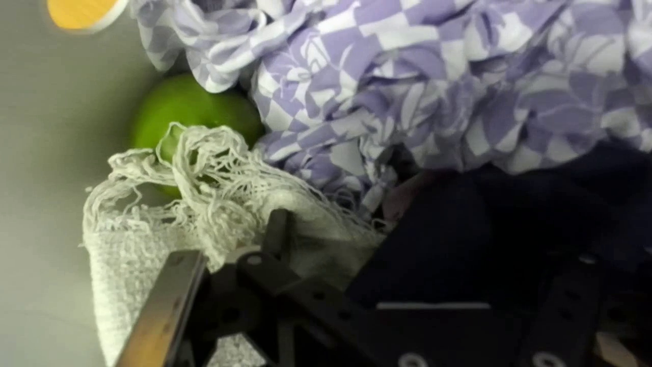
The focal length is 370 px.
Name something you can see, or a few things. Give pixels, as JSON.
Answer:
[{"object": "white fringed cloth", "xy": [122, 286]}]

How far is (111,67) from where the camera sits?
0.157 meters

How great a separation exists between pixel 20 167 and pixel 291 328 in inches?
5.23

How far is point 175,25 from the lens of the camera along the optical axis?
14.2 centimetres

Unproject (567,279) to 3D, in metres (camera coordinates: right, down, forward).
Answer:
(0.061, 0.024, 0.096)

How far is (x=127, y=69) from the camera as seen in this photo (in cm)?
16.5

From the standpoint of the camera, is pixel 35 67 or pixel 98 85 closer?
pixel 35 67

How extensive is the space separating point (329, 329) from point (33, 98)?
0.442ft

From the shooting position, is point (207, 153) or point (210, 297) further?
point (207, 153)

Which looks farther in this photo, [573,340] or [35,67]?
[35,67]

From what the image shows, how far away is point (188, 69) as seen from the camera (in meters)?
0.185

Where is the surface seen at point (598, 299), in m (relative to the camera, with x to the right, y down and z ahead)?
(0.063, 0.027, 0.088)

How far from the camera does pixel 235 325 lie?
9.8cm

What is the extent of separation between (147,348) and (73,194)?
140 millimetres

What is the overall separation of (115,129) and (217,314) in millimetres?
132

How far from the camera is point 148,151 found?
0.547 feet

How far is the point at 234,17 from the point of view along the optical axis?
13.9 cm

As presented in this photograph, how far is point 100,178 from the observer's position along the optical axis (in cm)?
19.6
